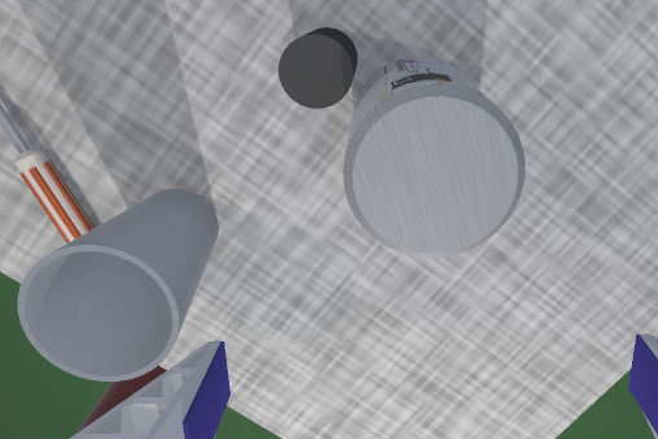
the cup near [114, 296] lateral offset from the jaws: left: 159 mm
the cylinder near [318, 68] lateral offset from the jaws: left: 42 mm
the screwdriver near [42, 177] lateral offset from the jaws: left: 209 mm
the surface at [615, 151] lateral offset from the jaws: right: 132 mm
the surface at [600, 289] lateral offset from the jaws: right: 133 mm
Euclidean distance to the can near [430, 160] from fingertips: 91 mm
